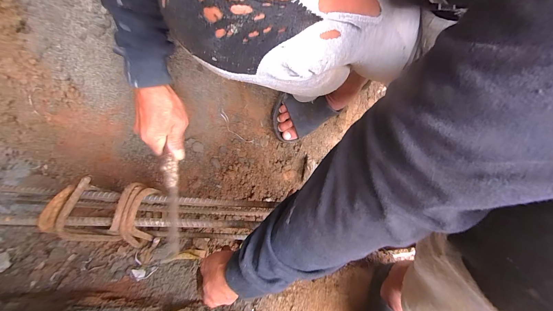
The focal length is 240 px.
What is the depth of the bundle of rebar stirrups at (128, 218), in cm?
39.0
